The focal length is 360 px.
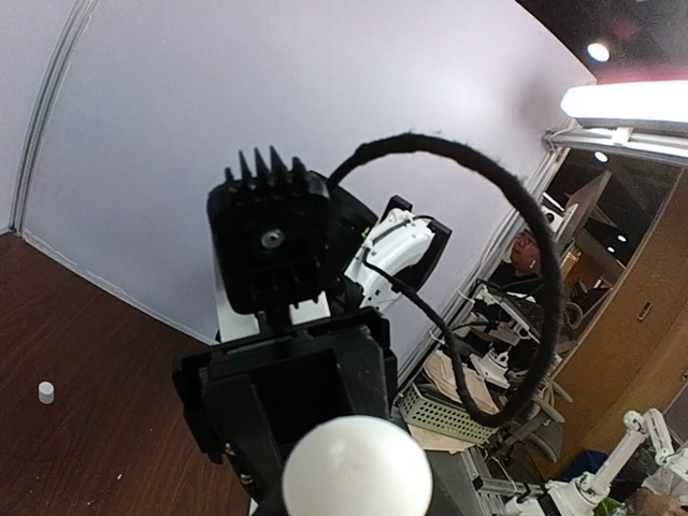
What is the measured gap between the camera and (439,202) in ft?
2.281

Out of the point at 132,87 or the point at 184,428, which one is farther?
the point at 132,87

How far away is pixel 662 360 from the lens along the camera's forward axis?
1760 mm

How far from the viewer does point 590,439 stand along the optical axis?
2.017 m

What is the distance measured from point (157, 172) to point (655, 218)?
317.1 cm

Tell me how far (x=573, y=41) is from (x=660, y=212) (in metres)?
1.469

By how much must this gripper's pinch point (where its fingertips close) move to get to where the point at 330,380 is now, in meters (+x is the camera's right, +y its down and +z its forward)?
(-0.011, -0.007, 0.051)

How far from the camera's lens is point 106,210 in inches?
25.33

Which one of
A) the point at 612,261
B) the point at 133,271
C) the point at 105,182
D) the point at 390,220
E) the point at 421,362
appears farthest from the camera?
the point at 612,261

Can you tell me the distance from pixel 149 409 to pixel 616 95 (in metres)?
0.878

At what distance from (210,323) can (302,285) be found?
69.8 centimetres

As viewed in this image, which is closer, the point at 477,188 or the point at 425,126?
the point at 425,126

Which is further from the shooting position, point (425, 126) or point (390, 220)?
point (425, 126)

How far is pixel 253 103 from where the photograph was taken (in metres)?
0.605

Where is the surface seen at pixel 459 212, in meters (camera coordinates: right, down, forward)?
(0.214, -0.114, 0.705)

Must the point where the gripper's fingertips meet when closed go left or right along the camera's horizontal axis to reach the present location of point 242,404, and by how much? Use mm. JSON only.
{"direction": "left", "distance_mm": 41}

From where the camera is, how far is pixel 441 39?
1.910ft

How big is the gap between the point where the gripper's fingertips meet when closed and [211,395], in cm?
6.0

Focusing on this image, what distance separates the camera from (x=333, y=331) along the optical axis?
0.160 m

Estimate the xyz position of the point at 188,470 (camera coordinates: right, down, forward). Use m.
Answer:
(-0.235, 0.287, 0.426)

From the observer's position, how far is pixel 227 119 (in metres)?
0.610

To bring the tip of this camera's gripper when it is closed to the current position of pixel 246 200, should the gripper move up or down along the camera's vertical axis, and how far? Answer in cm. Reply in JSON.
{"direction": "up", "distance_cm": 7.2}

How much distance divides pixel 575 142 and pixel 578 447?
246.1 centimetres

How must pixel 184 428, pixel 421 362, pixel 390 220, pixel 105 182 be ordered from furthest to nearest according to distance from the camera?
pixel 421 362, pixel 105 182, pixel 184 428, pixel 390 220

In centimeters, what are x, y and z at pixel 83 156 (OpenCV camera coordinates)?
(-57.4, -23.9, 59.8)

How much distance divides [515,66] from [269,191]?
72.8 cm

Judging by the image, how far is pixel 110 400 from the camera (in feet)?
1.453
